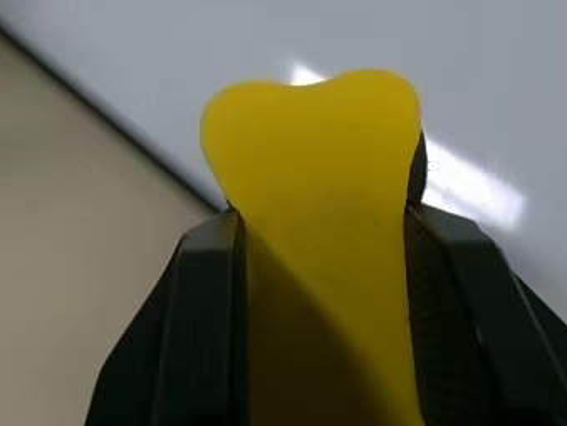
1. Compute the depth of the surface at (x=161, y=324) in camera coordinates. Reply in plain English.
In camera coordinates, the surface at (x=161, y=324) has a depth of 2.8 inches.
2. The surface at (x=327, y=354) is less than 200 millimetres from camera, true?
Yep.
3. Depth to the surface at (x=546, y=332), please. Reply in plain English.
The depth of the surface at (x=546, y=332) is 2.8 inches.
